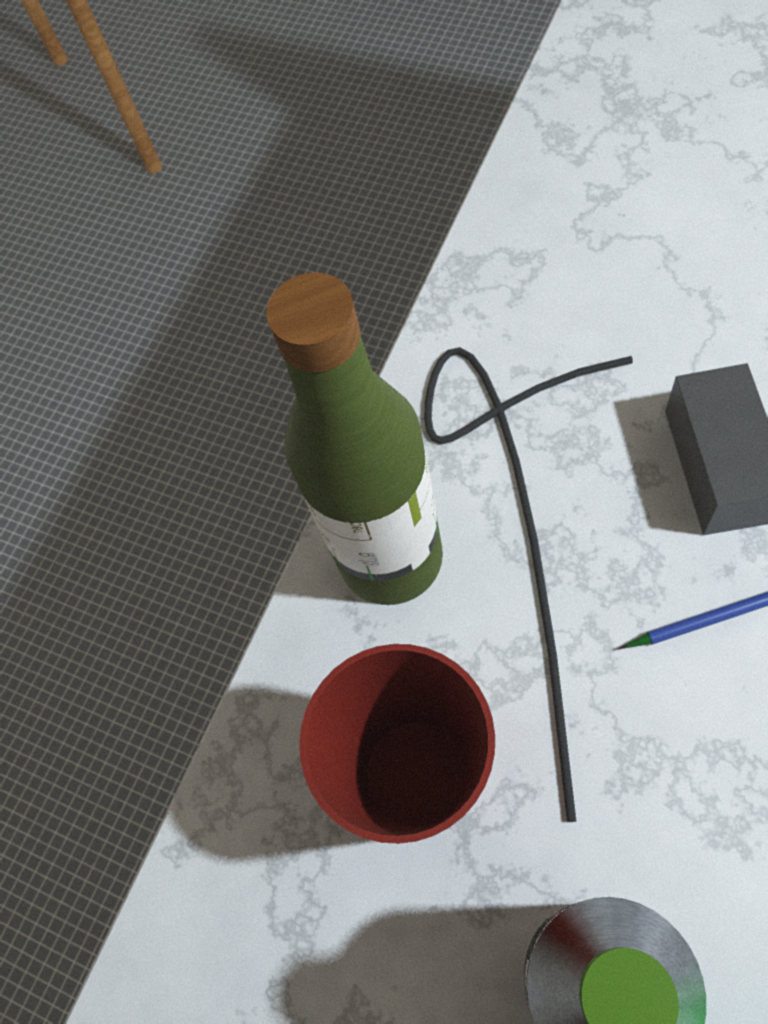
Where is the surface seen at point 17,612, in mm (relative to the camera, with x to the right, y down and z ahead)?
(-532, 146, 1343)

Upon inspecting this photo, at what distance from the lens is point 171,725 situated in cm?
124.5

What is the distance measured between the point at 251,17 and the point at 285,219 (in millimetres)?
524

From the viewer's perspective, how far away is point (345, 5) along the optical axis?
1.79m

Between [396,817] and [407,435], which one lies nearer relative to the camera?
[407,435]

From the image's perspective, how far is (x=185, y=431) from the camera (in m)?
1.43

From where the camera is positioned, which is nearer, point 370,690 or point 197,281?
point 370,690

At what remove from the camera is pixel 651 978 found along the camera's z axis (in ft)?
0.97

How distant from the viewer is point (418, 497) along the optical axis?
41.9 centimetres

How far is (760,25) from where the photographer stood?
65.5 centimetres

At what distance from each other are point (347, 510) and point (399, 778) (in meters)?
0.16

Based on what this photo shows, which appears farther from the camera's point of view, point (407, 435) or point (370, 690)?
point (370, 690)

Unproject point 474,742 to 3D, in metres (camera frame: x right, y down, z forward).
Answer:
(0.042, 0.107, 0.428)

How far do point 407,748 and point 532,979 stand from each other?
153 mm

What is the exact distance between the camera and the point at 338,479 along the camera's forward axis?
380 mm

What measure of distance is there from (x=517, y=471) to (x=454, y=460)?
3.8cm

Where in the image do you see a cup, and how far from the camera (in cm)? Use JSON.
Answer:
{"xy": [397, 743], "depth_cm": 47.7}

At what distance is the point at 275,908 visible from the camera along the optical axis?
0.46 metres
